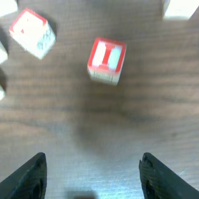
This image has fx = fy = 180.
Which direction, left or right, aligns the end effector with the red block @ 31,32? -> Left
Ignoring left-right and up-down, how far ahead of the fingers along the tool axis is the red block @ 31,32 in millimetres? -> 118 mm
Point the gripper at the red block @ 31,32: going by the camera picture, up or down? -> Up
